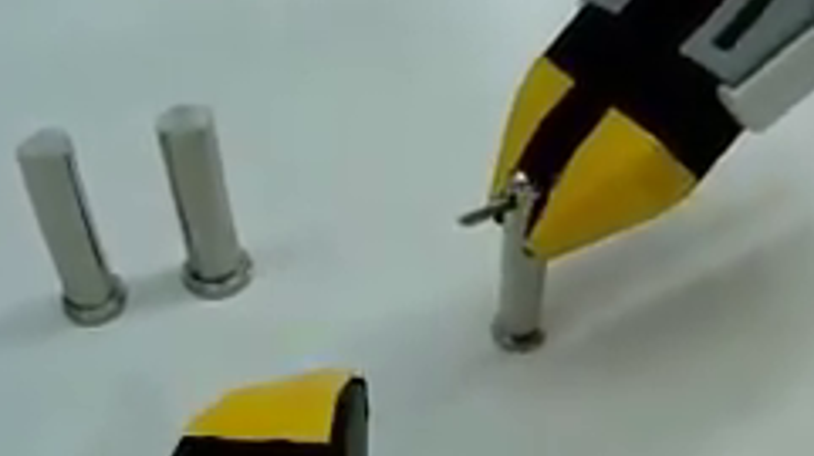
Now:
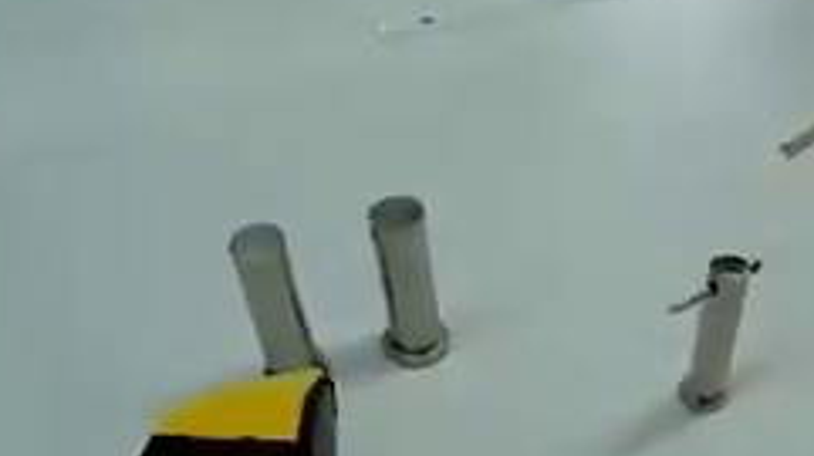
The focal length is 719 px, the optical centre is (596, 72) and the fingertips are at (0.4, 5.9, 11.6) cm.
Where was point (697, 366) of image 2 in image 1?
[508, 302]
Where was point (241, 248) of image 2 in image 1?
[28, 152]
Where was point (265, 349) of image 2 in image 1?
[62, 277]
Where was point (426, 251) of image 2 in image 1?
[220, 174]
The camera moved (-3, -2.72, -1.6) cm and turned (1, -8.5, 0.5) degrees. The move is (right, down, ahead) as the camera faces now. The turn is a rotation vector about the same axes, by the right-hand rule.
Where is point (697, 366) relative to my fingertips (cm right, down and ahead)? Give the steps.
Match in image 1: (508, 302)
Lens distortion: too large to triangulate
Depth by eye ≈ 23.1 cm
Right of the camera ≈ 3.5 cm
Down from the camera ≈ 10.1 cm
From the fingertips = (right, down, depth) - fingertips = (3.5, 10.1, 23.1) - (0.4, 5.9, 11.6) = (3.1, 4.2, 11.5) cm
Between the fingers? no
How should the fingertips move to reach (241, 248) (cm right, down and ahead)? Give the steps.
Match in image 1: (28, 152)
Lens distortion: significant, but it mostly cancels in the depth
With the camera's turn undone = (28, 152) rotated by (-1, 8.5, -0.5) degrees = (184, 161)
Disparity in y = 161 - 248 = -87 px
Pixels from centre = 161 - 72 = 89 px
Depth = (focal length * move down - pixels from centre * move ahead) / disparity = (719 * (-2.72) - 89 * (-1.6)) / (-87) = (-1955.68 - (-142.4)) / (-87) = -1813.28 / (-87) = 20.8 cm
Right of the camera ≈ -11.5 cm
Down from the camera ≈ 5.7 cm
From the fingertips = (right, down, depth) - fingertips = (-11.5, 5.7, 20.8) - (0.4, 5.9, 11.6) = (-11.9, -0.2, 9.2) cm
Between the fingers? no
